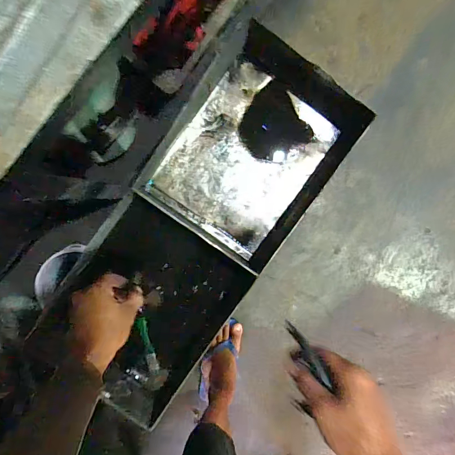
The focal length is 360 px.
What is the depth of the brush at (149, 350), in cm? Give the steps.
Edges: (143, 316), (158, 389)
True size across the view ≈ 14.6 cm
Size in the image = √((158 - 143)² + (389 - 316)²) = 75 px
Distance = focal length × true size / size in the image = 360 × 14.6 / 75 = 70.1 cm
